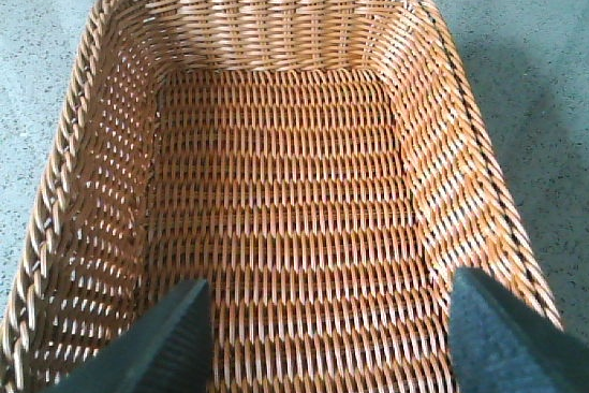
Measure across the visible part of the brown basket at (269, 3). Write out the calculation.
True size ≈ 24.7 cm
Edges: (31, 216), (519, 216)
Size in pixels = 519 - 31 = 488 px
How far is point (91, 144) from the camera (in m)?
0.301
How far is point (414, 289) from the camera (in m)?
0.311
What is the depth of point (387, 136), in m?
0.381
